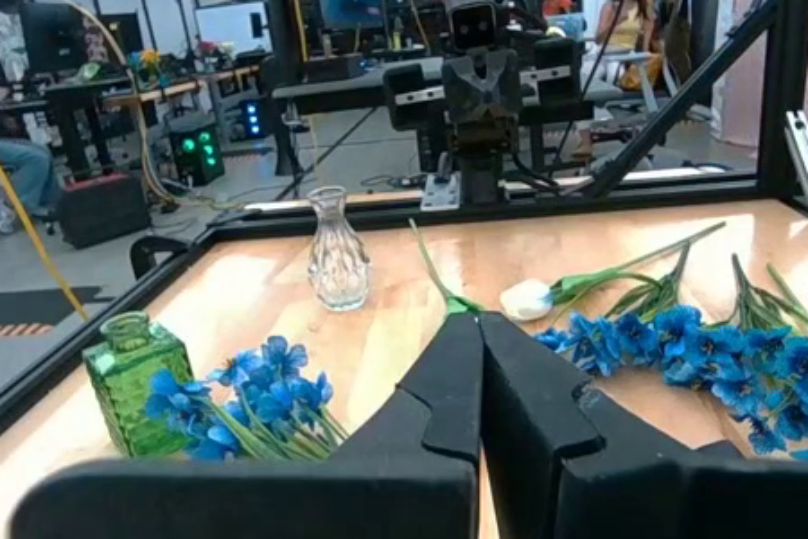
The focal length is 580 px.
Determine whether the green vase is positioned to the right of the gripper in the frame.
no

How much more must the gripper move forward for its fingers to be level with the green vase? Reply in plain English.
Looks like 22.5 cm.

